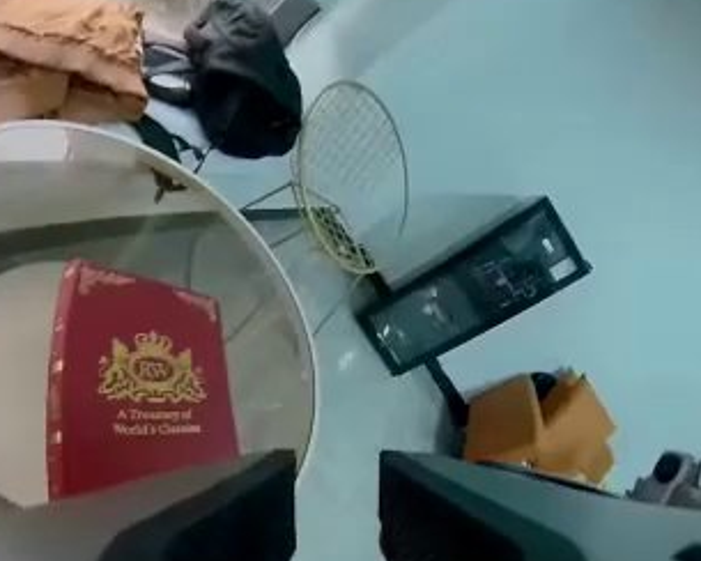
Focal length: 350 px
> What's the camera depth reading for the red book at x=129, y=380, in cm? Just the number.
26.3
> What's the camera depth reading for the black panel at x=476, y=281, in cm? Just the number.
149.4
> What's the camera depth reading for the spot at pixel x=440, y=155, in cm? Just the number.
178.9
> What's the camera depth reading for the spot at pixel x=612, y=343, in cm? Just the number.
167.7
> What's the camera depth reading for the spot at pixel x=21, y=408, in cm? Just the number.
36.7
